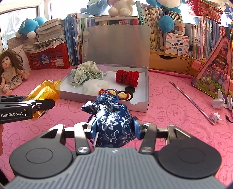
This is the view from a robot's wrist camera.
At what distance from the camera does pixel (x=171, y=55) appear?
I'd estimate 42.7 centimeters.
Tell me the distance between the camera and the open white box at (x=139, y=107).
26.6 centimeters.
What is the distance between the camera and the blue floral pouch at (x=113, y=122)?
That's 11.8 centimeters.
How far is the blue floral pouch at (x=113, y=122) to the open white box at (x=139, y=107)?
That's roughly 16.0 centimeters.
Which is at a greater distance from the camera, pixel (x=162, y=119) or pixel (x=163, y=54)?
The more distant is pixel (x=163, y=54).
